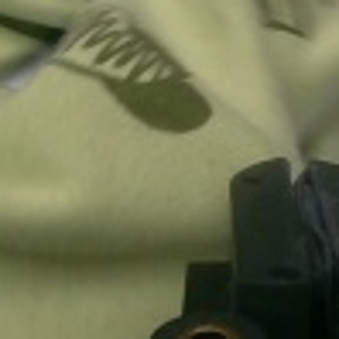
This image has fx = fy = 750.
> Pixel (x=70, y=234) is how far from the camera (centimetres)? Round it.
12 cm
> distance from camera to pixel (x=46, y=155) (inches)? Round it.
5 in
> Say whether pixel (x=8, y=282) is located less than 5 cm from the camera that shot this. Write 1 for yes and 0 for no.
0
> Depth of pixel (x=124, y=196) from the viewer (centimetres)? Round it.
12 cm
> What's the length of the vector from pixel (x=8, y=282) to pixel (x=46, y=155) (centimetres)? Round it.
2 cm
